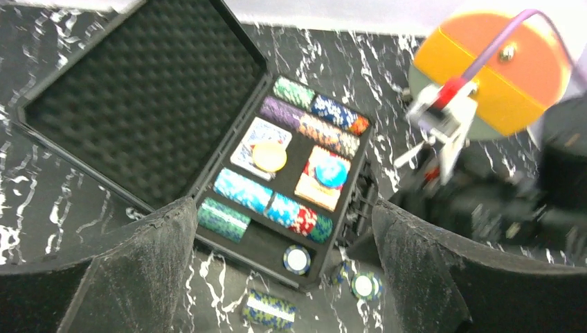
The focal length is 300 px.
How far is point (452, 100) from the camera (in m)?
0.23
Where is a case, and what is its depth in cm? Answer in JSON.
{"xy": [143, 114], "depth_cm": 40.0}
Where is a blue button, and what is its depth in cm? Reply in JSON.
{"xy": [331, 170], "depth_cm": 46.0}
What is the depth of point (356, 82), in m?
0.66
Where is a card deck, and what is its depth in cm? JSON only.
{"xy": [264, 132], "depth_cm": 48.1}
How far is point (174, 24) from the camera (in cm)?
43.7
